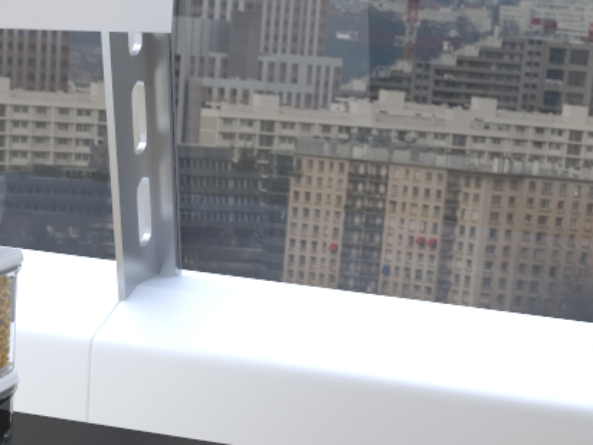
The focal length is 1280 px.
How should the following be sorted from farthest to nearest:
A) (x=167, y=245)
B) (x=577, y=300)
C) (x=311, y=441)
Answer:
(x=167, y=245)
(x=577, y=300)
(x=311, y=441)

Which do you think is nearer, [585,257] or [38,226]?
[585,257]

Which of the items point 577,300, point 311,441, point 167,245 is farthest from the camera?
point 167,245

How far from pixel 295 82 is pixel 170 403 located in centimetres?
98

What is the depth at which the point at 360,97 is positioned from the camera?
367 cm

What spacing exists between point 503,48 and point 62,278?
1.48 metres

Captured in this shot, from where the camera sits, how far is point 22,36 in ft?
12.7

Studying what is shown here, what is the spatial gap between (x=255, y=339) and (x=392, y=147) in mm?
680

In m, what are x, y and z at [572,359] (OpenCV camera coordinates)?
(0.77, 0.38, 3.50)

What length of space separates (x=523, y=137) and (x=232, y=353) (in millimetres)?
1014

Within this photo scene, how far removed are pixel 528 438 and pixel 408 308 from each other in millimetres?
662

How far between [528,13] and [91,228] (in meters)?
1.53

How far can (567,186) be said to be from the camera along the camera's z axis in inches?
142

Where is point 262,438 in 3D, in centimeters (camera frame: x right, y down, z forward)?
(-9, 60, 351)

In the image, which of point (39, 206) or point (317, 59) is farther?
point (39, 206)

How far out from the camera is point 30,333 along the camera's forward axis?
12.0 ft

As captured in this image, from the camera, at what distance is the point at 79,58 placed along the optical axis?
385cm

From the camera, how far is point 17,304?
3764 millimetres

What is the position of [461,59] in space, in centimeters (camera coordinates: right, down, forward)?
(46, -45, 355)

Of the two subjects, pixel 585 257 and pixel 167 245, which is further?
pixel 167 245

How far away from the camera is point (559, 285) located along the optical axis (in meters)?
3.75

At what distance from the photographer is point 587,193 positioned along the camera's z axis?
11.8 ft

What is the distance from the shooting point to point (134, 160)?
3733 mm
